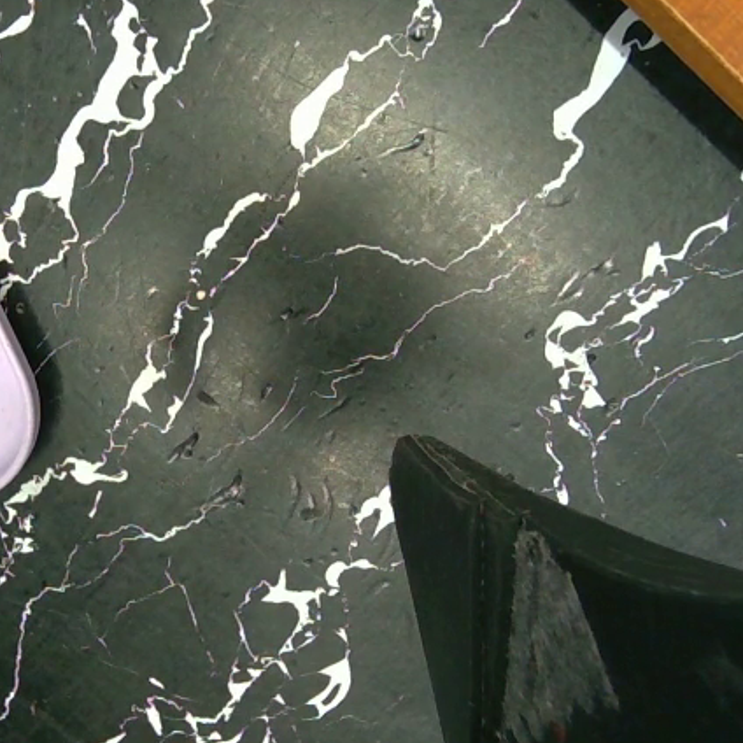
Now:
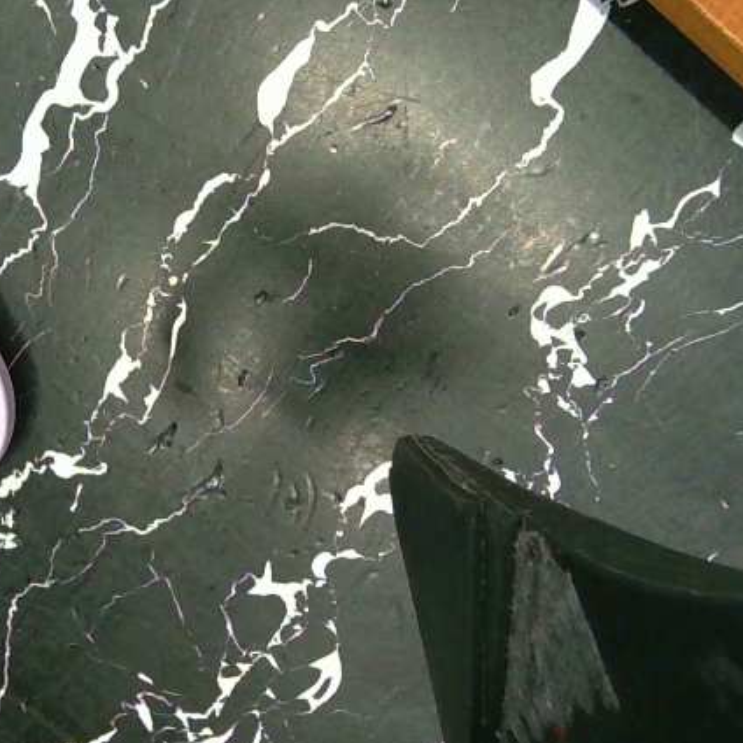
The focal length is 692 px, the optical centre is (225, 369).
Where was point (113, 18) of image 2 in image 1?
[152, 39]
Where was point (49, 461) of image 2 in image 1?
[70, 468]
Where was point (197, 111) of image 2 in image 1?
[231, 132]
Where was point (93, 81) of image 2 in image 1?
[130, 99]
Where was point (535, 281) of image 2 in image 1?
[551, 306]
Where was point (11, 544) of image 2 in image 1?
[28, 548]
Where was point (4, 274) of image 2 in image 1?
[33, 283]
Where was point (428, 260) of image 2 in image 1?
[450, 283]
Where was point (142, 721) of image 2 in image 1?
[152, 724]
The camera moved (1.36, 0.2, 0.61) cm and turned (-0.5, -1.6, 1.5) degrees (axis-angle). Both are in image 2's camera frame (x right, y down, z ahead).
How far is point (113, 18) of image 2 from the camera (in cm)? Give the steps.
In image 1: (152, 39)
Lens distortion: small
With the camera's turn undone = (152, 39) rotated by (0.5, 1.6, -1.5) degrees = (163, 34)
Shift in x = 163 − 113 = 50 px
Pixels from centre = 163 − 225 = -62 px
Depth = (focal length × move right − pixels from centre × move ahead) ÷ shift = (692 × 1.36 − (-62) × 0.61) ÷ 50 = (941.12 − (-37.82)) ÷ 50 = 978.94 ÷ 50 = 19.6 cm
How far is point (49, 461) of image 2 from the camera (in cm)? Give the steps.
In image 1: (70, 468)
Lens distortion: small
With the camera's turn undone = (70, 468) rotated by (0.5, 1.6, -1.5) degrees = (93, 465)
Shift in x = 93 − 49 = 44 px
Pixels from centre = 93 − 225 = -132 px
Depth = (focal length × move right − pixels from centre × move ahead) ÷ shift = (692 × 1.36 − (-132) × 0.61) ÷ 44 = (941.12 − (-80.52)) ÷ 44 = 1021.64 ÷ 44 = 23.2 cm
